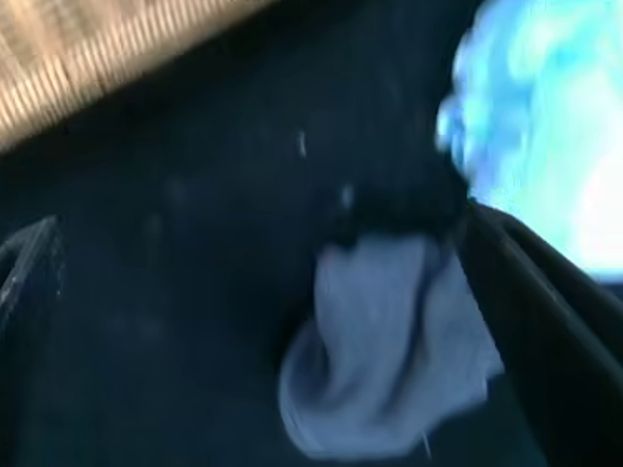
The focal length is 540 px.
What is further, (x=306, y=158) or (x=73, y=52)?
(x=306, y=158)

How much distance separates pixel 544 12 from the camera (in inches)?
8.86

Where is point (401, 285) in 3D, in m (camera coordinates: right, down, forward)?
(0.037, 0.022, 0.240)

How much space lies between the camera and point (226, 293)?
260mm

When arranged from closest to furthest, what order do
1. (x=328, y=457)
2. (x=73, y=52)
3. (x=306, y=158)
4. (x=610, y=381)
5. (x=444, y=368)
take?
(x=610, y=381)
(x=73, y=52)
(x=444, y=368)
(x=306, y=158)
(x=328, y=457)

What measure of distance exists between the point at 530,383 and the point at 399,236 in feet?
0.51

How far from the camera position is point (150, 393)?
257 mm

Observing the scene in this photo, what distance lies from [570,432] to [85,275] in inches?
8.20

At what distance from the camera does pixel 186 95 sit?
0.781 ft

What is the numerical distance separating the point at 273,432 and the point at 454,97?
0.19 meters

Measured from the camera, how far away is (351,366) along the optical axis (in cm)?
23.3

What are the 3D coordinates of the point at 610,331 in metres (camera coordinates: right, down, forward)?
(0.045, 0.015, 0.090)

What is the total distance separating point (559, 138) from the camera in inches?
8.91

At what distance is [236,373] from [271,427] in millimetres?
37

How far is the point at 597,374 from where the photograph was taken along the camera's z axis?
0.08 m

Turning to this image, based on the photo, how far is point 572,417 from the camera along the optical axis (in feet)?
0.30

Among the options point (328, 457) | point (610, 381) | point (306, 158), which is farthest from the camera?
point (328, 457)

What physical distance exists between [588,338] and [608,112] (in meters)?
0.16

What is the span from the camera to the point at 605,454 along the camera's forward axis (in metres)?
0.08

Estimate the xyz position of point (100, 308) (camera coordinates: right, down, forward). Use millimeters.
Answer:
(-101, 36, 244)

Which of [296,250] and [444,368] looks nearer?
[444,368]

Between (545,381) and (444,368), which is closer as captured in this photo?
(545,381)

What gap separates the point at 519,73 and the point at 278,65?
3.89 inches
